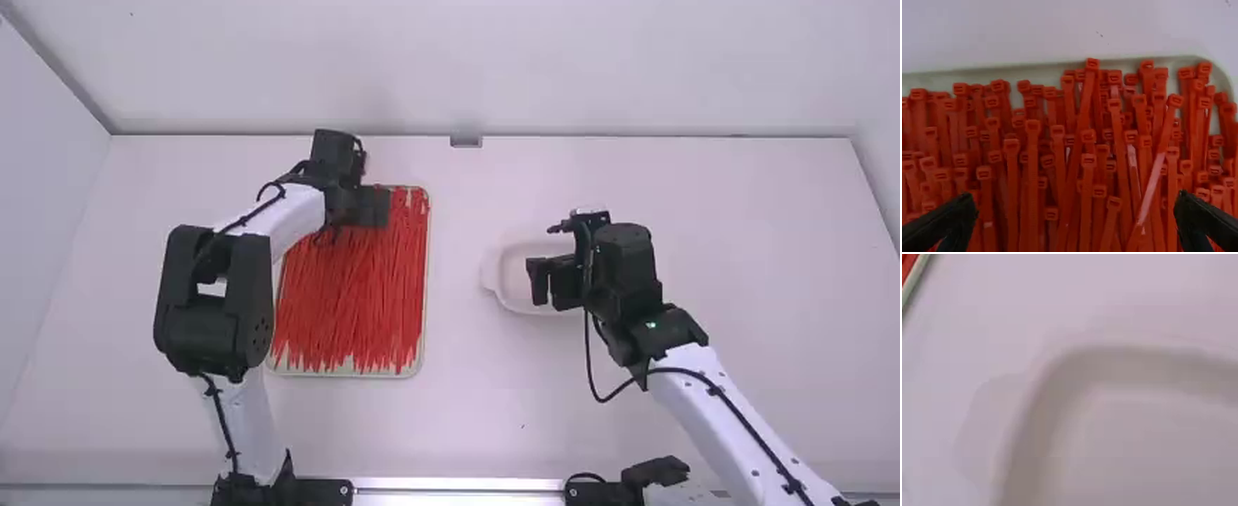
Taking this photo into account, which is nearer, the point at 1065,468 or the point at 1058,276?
the point at 1065,468

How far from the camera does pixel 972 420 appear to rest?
0.996ft

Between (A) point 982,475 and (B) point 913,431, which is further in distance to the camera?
(B) point 913,431

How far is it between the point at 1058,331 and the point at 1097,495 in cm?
11.1

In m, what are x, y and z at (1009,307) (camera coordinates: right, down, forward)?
(-0.042, -0.051, 0.330)

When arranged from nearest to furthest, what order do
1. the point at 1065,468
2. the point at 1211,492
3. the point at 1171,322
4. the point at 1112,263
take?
the point at 1211,492, the point at 1065,468, the point at 1171,322, the point at 1112,263

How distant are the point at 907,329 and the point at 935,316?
0.021m

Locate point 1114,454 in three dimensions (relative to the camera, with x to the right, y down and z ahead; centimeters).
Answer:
(2.6, 4.3, 27.6)

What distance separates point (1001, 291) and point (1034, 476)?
13.7 cm

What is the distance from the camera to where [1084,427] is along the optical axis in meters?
0.285

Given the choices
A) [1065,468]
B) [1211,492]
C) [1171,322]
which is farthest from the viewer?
[1171,322]

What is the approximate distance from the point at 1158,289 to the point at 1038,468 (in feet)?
0.464

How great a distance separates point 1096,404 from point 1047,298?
0.287 feet

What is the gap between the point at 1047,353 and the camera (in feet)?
1.019

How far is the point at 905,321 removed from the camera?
1.123 ft

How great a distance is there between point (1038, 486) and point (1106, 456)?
0.139 feet

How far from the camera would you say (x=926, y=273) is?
35.5 centimetres

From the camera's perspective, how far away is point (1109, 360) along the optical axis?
0.273 meters

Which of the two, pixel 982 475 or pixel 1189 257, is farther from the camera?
pixel 1189 257

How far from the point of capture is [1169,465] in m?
0.267

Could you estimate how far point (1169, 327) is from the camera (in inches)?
11.83

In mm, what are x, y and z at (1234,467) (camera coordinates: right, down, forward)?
(92, 49, 259)

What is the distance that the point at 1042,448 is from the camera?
0.910ft
